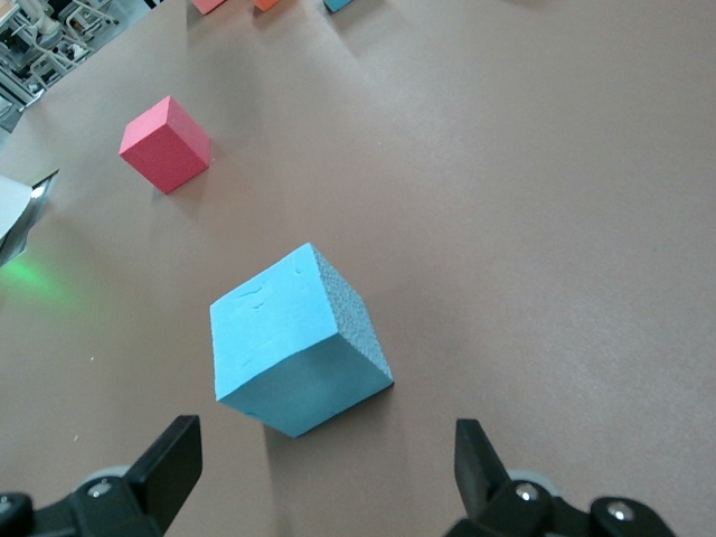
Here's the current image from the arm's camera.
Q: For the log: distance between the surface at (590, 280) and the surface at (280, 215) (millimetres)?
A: 230 millimetres
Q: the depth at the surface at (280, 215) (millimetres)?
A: 347 millimetres
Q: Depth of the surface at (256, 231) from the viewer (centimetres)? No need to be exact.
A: 35 centimetres
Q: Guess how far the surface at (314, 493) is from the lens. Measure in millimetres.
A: 208 millimetres
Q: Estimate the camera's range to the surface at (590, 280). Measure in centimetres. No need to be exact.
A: 21 centimetres
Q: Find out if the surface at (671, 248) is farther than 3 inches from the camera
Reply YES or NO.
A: YES
